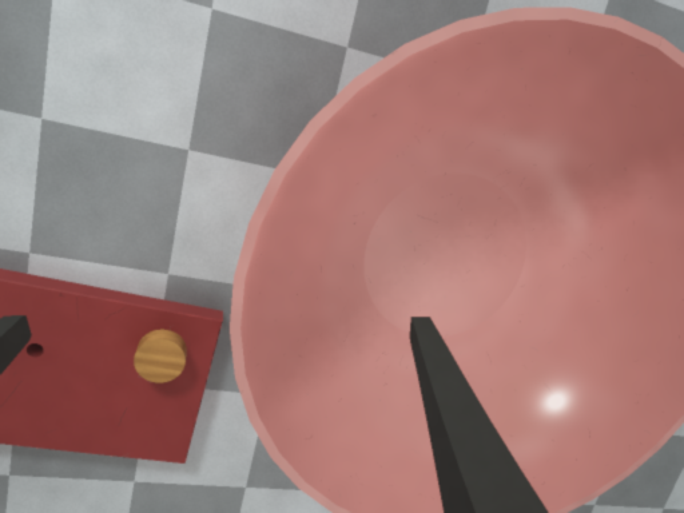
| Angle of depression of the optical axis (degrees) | 68 |
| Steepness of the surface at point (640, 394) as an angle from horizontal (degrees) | 68 |
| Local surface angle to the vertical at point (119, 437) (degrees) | 90 |
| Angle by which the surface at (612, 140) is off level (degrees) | 54 |
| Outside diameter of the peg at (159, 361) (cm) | 2 |
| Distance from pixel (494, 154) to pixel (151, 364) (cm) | 15 |
